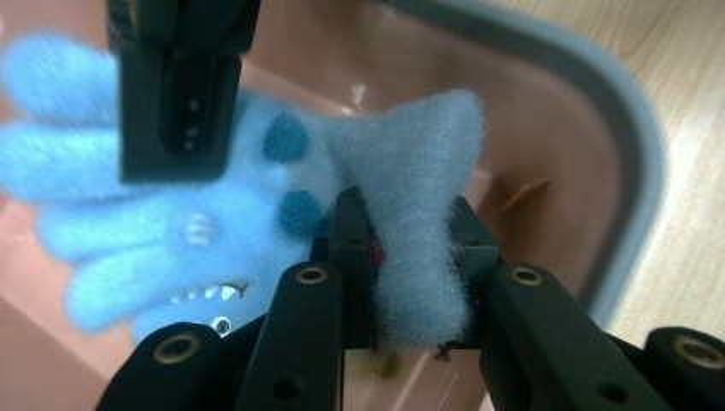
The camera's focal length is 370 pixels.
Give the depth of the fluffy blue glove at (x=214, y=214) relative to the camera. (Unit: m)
0.108m

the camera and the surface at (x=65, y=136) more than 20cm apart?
no

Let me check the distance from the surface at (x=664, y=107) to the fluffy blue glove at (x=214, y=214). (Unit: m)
0.202m

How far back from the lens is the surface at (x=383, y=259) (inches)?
3.2in

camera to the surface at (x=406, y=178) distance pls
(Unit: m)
0.085m

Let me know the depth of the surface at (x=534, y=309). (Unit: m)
0.062m

